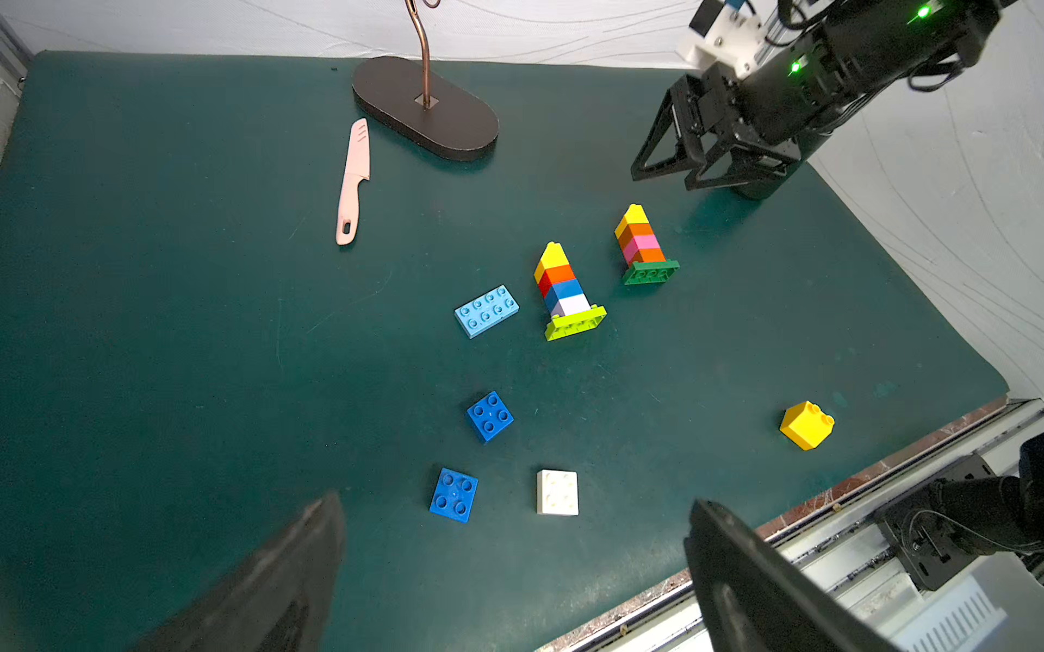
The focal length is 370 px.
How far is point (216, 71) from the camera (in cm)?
47.9
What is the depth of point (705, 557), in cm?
8.9
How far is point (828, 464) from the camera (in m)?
0.397
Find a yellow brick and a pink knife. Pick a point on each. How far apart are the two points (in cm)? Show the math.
Yellow brick: pixel (806, 424), depth ≈ 38.5 cm
Pink knife: pixel (356, 166), depth ≈ 44.9 cm
Offset across the image ≈ 57.5 cm
Depth offset = 44.9 − 38.5 = 6.4 cm
Total distance = √(offset across the image² + depth offset²) = √(57.5² + 6.4²) = 57.9 cm
